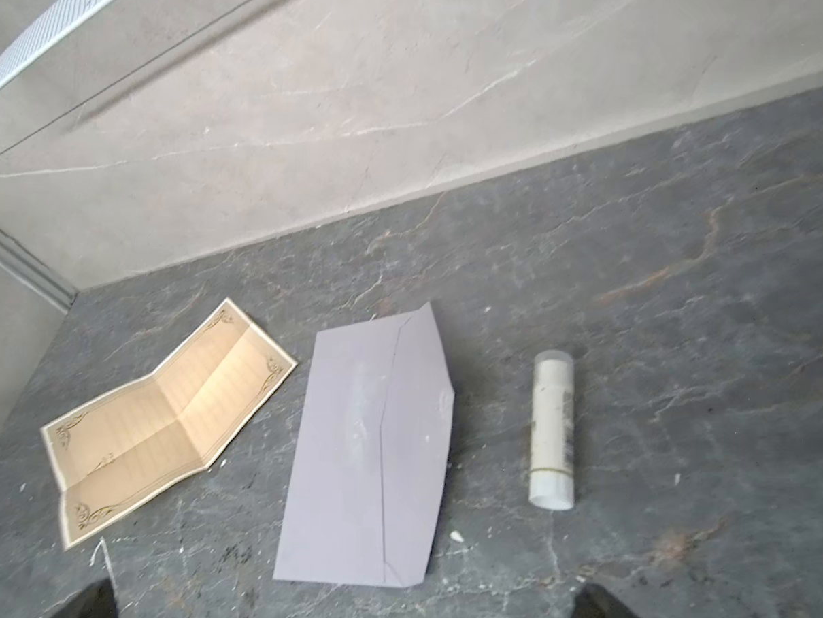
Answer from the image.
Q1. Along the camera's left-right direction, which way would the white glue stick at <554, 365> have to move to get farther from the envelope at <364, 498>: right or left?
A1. right

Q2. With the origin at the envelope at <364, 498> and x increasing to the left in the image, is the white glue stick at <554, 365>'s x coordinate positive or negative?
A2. negative

